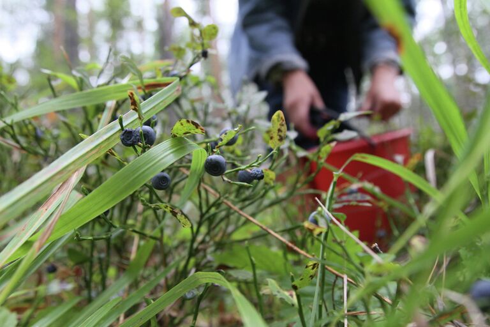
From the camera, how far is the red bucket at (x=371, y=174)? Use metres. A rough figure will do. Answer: About 0.88 metres.
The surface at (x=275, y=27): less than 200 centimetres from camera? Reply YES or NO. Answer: YES
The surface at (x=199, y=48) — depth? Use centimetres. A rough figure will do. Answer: 59 centimetres.
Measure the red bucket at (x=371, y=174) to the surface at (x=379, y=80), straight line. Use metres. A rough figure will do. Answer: Around 0.30 metres, point to point.
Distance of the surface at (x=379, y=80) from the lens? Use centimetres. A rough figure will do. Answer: The camera is 108 centimetres from the surface at (x=379, y=80).
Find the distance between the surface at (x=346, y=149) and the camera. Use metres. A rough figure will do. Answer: About 0.88 metres.
